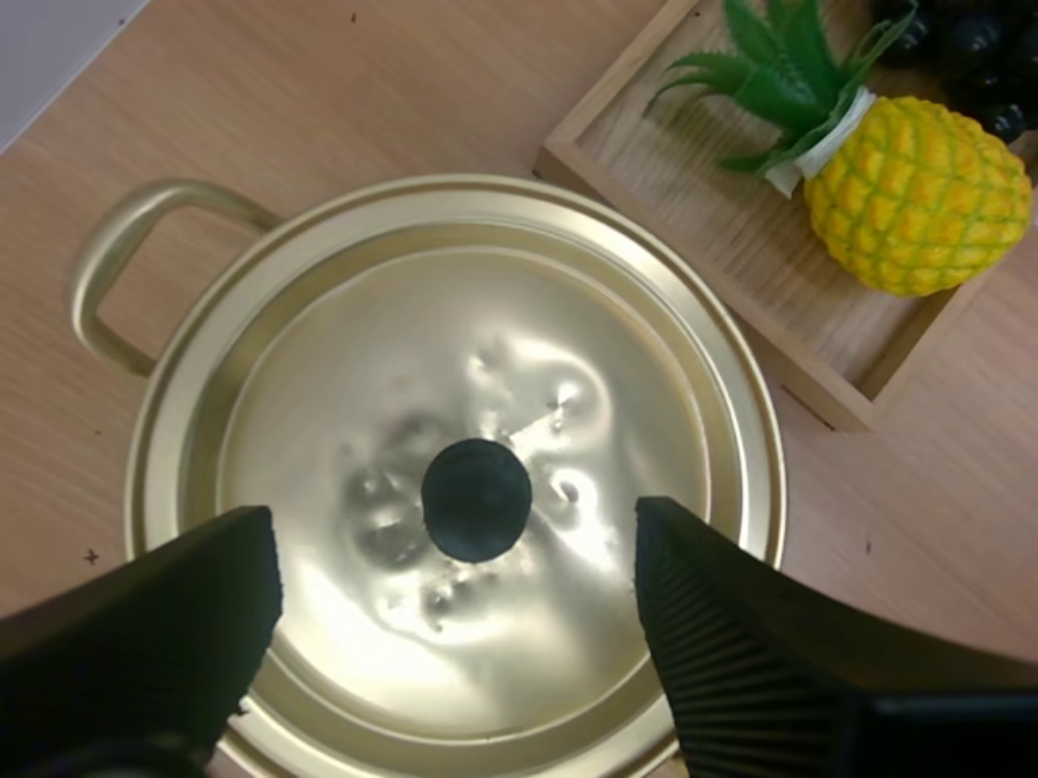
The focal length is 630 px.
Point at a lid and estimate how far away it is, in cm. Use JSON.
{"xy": [487, 310], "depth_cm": 17.1}
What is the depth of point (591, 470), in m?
0.169
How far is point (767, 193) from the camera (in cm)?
24.8
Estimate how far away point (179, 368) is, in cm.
15.6
